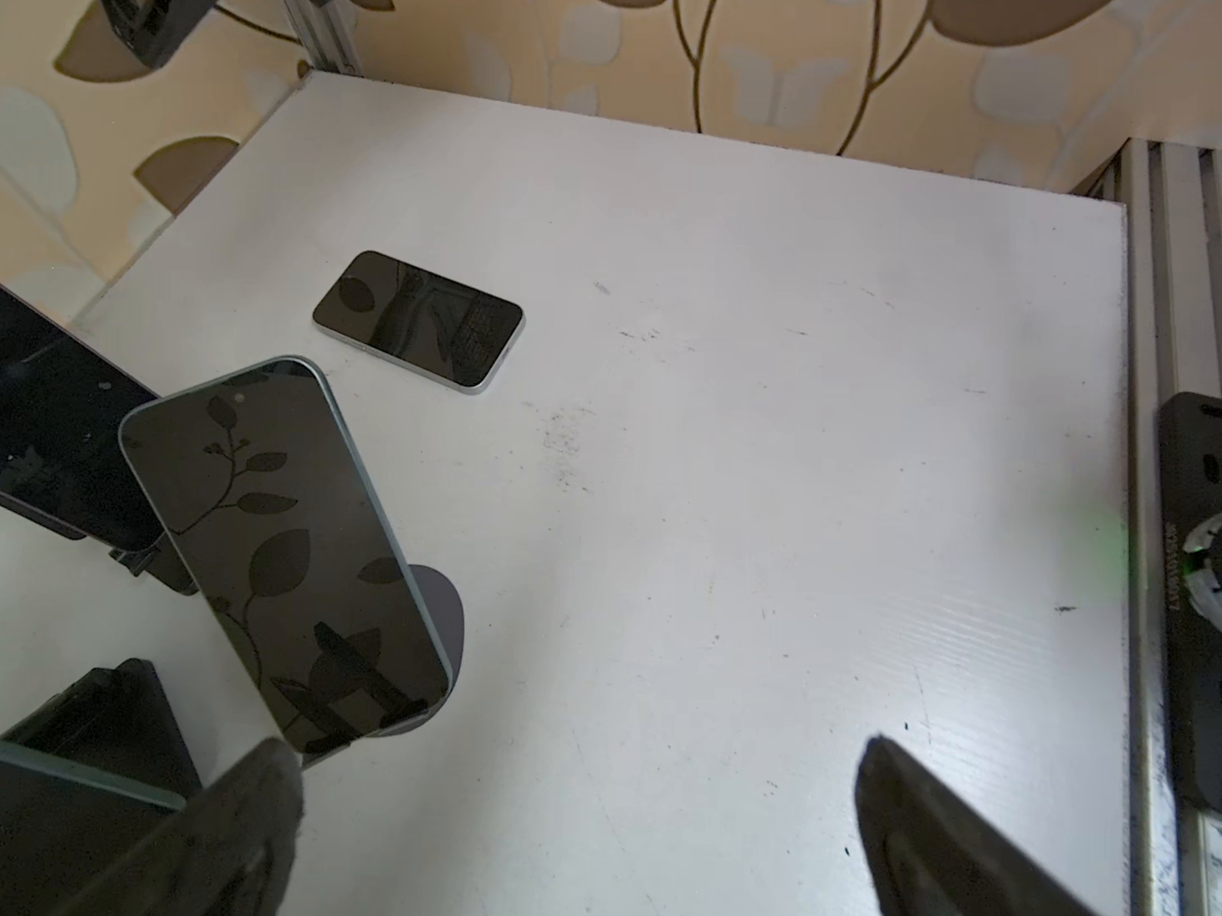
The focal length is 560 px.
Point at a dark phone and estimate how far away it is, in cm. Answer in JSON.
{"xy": [243, 458], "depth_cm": 20.2}
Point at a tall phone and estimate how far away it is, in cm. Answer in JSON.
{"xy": [416, 318], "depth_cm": 39.1}
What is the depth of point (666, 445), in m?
0.333
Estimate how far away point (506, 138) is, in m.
0.485
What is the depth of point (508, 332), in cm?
37.7
